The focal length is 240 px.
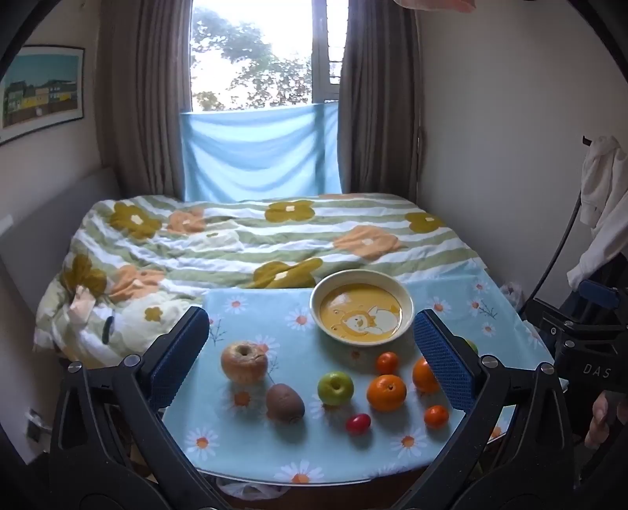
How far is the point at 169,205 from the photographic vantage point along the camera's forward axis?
1321 millimetres

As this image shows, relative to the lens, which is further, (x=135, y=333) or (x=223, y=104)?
(x=223, y=104)

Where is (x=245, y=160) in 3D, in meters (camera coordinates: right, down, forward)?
(-0.457, -0.545, 1.555)

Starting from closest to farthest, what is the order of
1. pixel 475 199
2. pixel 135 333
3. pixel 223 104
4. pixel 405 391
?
pixel 405 391 < pixel 135 333 < pixel 475 199 < pixel 223 104

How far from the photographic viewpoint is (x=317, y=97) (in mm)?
1443

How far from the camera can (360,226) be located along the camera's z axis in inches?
44.04

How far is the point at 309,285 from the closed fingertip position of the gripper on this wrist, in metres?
0.660

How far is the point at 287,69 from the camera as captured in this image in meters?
1.336

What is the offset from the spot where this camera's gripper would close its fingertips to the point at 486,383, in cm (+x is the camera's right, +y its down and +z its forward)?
(5.4, 1.0, -8.0)

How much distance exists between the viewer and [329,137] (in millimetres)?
1556

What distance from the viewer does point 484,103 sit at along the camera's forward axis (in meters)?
0.794

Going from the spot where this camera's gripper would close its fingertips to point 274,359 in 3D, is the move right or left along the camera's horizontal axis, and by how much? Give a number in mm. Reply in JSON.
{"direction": "left", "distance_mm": 63}

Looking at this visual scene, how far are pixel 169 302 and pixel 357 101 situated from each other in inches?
58.78

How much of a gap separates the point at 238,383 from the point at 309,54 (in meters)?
1.787

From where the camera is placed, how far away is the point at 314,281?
2.601 ft

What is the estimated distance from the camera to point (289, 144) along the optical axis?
1.559 metres

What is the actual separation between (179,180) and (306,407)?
5.366ft

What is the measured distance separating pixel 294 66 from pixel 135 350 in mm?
1757

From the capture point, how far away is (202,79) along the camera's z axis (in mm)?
1254

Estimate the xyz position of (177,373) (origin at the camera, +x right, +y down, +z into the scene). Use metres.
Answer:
(-0.052, 0.052, 0.073)

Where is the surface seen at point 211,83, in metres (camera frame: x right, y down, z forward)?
(-0.683, -1.056, 1.286)

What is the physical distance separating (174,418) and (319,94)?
5.740ft

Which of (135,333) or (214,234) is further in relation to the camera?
(214,234)

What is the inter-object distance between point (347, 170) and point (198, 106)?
1.137 m

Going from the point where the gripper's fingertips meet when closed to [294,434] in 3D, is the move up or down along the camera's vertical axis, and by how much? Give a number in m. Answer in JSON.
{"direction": "down", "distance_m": 0.232}

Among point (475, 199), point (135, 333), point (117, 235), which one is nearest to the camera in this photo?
point (135, 333)
